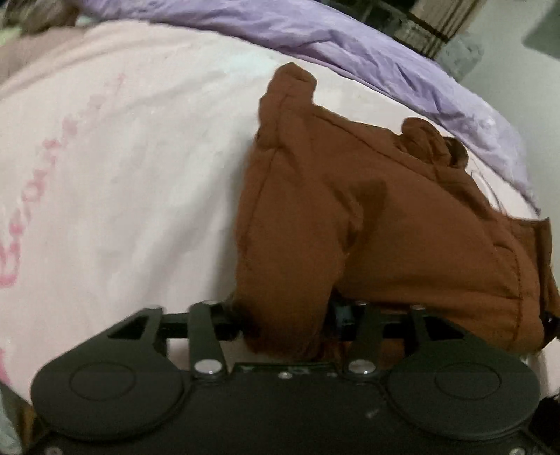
the spot at 427,49 camera depth: 1710 mm
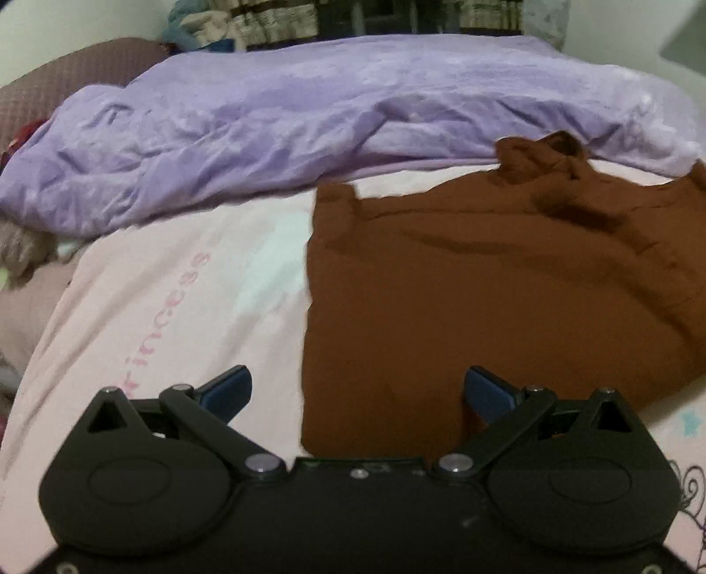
the spot at 217,226 camera depth: 359 mm
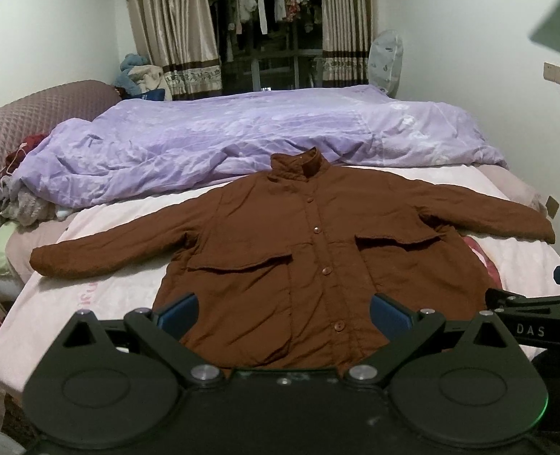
the spot at 357,38 camera depth: 1999 mm
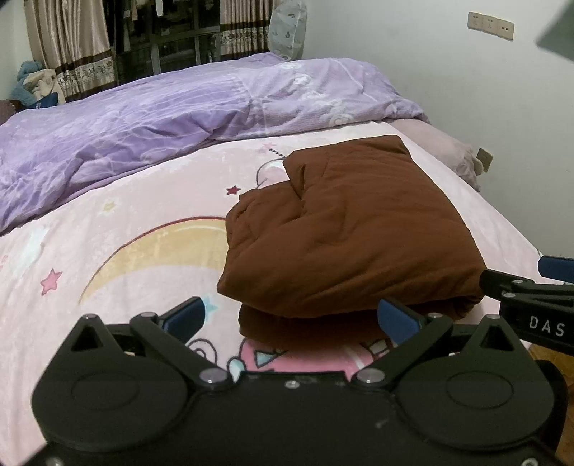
the spot at 432,343 camera depth: 72 mm
